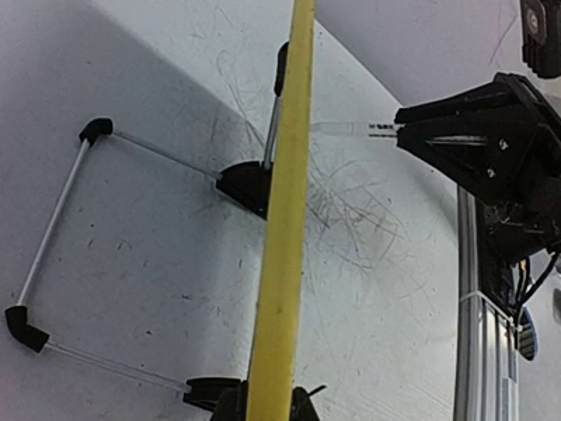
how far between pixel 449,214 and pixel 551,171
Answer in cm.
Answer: 35.3 cm
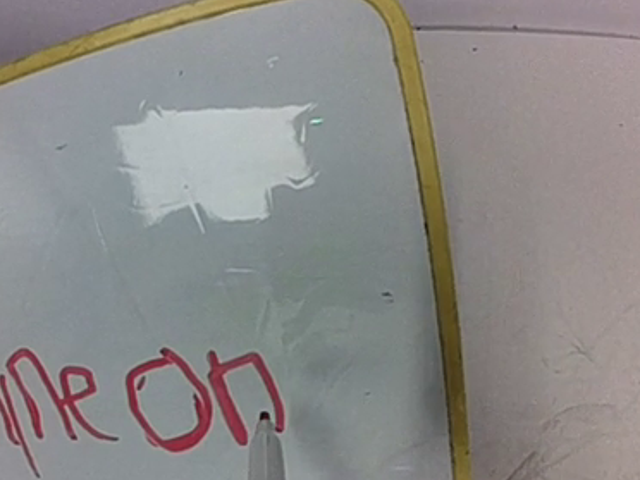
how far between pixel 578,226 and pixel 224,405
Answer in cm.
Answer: 24.0 cm
